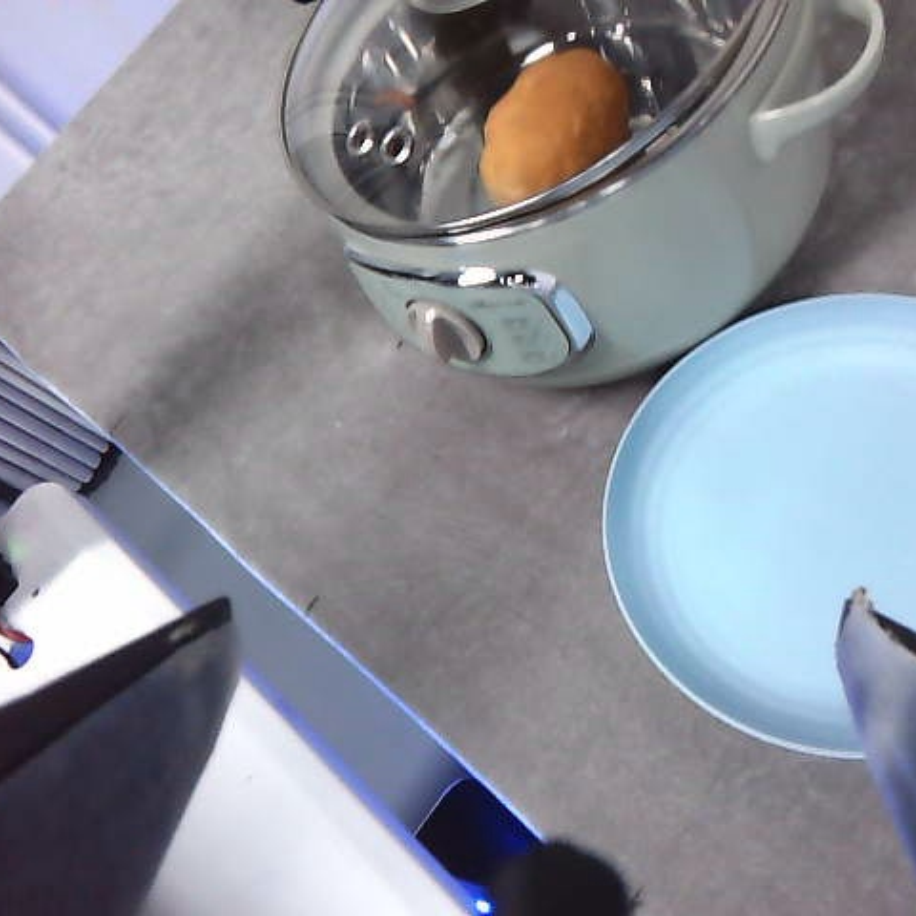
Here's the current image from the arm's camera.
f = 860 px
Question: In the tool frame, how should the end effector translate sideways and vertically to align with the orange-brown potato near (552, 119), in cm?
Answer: right 0.6 centimetres / up 7.3 centimetres

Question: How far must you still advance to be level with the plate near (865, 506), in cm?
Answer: around 22.2 centimetres

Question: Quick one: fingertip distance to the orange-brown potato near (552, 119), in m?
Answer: around 0.315 metres

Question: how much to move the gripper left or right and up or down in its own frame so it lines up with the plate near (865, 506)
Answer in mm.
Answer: right 139 millimetres / down 82 millimetres

